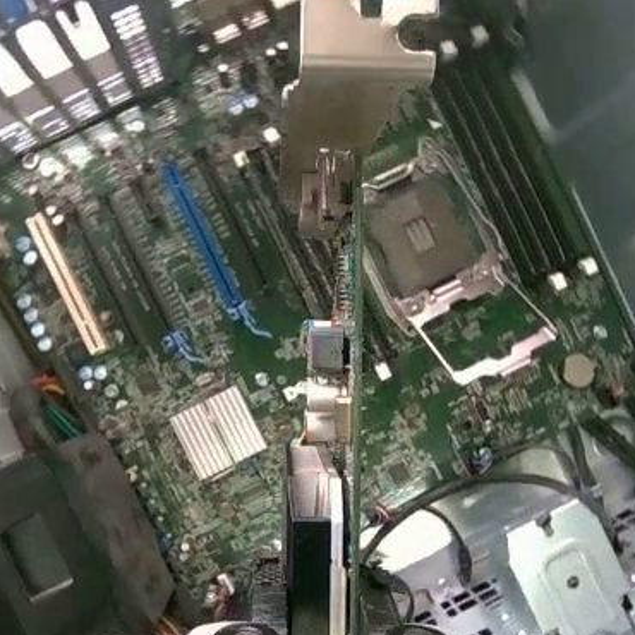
Query: Can you confirm whether the CPU socket is wider than 0.05m? Reply YES or NO.
Result: YES
Query: Does the grey drive cage need to move down or up in the image so that it reaches the CPU socket?
Result: up
Query: The grey drive cage is fixed in place; which horizontal direction should the CPU socket be shifted to reach it?
Result: right
